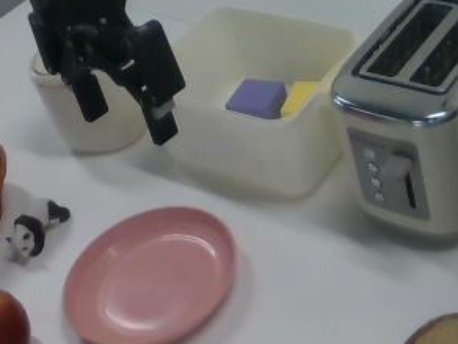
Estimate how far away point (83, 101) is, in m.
0.798
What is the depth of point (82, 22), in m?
0.699
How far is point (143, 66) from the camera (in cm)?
69.6
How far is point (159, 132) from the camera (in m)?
0.741
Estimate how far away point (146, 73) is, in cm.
69.8
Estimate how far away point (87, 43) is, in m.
0.721
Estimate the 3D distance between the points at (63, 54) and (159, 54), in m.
0.100
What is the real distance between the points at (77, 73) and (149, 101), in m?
0.101
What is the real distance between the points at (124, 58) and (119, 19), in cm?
3.6
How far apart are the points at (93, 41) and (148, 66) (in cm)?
5.6
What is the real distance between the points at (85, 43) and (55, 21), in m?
0.032
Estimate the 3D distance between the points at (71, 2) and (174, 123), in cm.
12.7
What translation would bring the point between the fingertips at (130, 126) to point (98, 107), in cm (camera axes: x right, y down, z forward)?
-3.2, -1.3, 2.7
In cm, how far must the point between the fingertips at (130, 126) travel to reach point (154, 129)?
5.3
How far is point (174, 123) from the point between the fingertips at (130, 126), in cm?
5.8
